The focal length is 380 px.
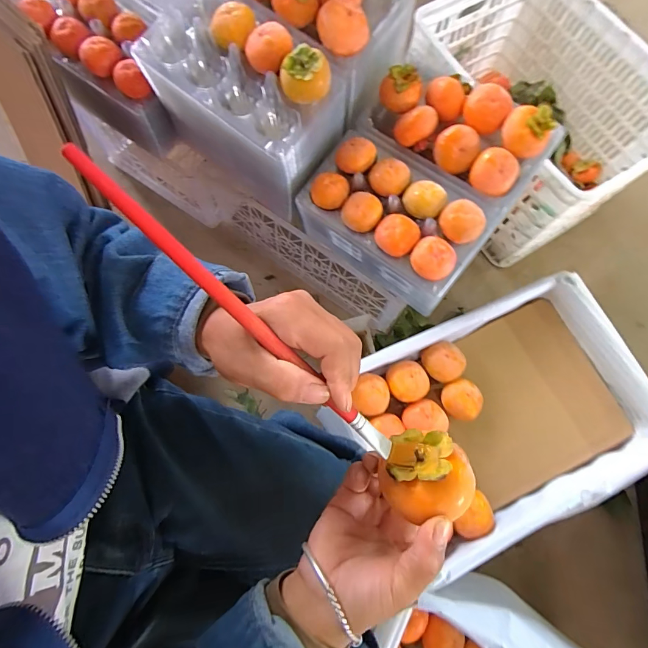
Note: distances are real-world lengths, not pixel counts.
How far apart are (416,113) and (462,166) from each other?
96 mm

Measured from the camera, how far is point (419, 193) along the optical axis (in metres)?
0.518

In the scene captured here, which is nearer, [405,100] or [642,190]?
[405,100]

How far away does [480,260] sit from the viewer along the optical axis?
2.789 ft

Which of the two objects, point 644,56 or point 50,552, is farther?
point 644,56

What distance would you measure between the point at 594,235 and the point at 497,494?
2.104ft

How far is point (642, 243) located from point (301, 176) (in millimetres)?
789

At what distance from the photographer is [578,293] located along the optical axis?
570 millimetres

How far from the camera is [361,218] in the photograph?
0.521 meters

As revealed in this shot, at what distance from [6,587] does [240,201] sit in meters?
0.648

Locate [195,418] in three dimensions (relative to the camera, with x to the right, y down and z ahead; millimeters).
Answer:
(-138, 101, 407)

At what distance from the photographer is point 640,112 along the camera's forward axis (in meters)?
0.732

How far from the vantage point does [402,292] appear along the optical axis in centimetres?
58.5

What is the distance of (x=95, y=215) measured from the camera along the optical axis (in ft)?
1.052

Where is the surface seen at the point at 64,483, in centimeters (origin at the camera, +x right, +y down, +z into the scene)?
(-12.7, 7.8, 18.5)

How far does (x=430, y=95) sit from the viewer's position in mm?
526

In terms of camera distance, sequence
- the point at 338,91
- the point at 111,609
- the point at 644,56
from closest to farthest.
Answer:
the point at 111,609
the point at 338,91
the point at 644,56

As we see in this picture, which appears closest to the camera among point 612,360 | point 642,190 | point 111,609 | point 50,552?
point 50,552

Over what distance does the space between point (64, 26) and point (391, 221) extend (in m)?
0.565

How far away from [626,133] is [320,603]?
986 mm

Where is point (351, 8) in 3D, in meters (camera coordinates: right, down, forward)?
(0.035, -0.397, 0.475)

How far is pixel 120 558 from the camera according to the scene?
1.073 ft

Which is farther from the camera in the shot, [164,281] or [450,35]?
[450,35]
